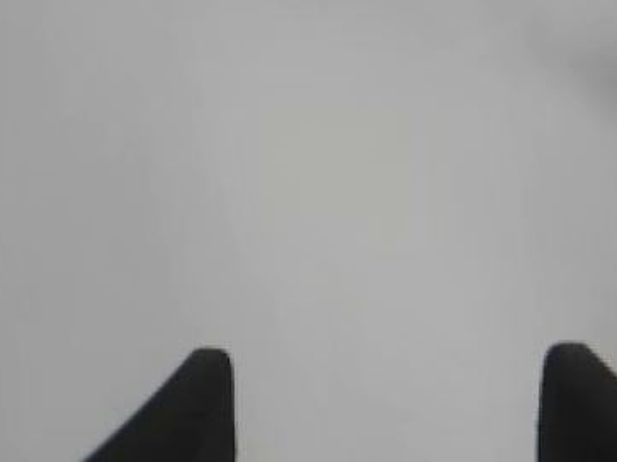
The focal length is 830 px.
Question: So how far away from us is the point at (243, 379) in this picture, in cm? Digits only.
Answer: 41

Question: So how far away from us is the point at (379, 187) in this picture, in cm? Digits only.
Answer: 47

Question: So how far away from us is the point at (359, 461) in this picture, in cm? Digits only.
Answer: 37

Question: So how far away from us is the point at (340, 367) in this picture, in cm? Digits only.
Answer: 40

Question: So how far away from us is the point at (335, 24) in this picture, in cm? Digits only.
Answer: 57

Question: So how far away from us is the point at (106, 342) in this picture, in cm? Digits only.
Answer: 43

